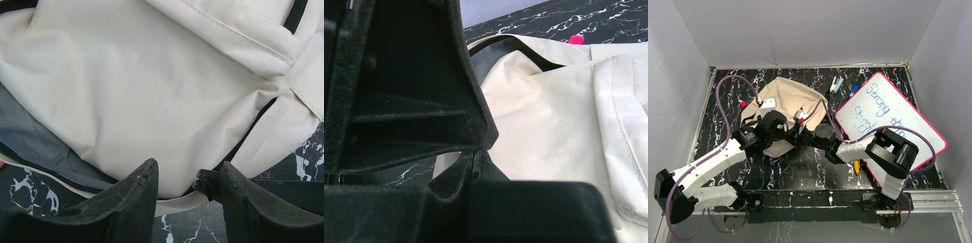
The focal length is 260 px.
[INFO] claw tip to the student bag at (123, 80) distance: 5 in
